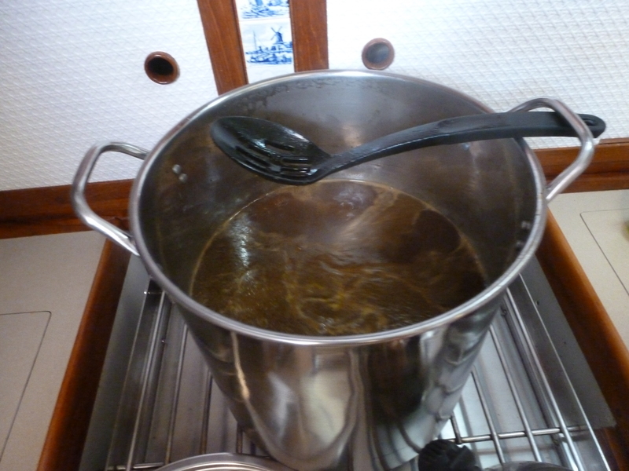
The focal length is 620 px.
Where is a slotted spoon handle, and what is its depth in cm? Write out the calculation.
Position in the image: (465, 133)
Opposite edges: (330, 161), (599, 118)
Span in the image = √((599 − 330)² + (161 − 118)²) = 272 px
Actual span ≈ 21.2 cm
Distance from the camera = focal length × actual span / span in the image = 620 × 21.2 / 272 = 48.3 cm
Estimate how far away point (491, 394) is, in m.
0.588
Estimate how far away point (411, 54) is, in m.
0.579
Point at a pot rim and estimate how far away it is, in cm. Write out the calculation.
Position in the image: (333, 340)
Opposite edges: (132, 227), (538, 242)
Span in the image = √((538 − 132)² + (242 − 227)²) = 406 px
Actual span ≈ 25.4 cm
Distance from the camera = focal length × actual span / span in the image = 620 × 25.4 / 406 = 38.8 cm
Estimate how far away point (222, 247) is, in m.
0.621
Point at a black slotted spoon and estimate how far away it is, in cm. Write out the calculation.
Position in the image: (314, 162)
Opposite edges: (226, 152), (603, 124)
Span in the image = √((603 − 226)² + (152 − 124)²) = 378 px
Actual span ≈ 33.6 cm
Distance from the camera = focal length × actual span / span in the image = 620 × 33.6 / 378 = 55.1 cm
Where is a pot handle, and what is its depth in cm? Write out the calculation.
Position in the image: (82, 201)
Opposite edges: (100, 142), (103, 234)
Span in the image = √((103 − 100)² + (234 − 142)²) = 92 px
Actual span ≈ 6.6 cm
Distance from the camera = focal length × actual span / span in the image = 620 × 6.6 / 92 = 44.5 cm
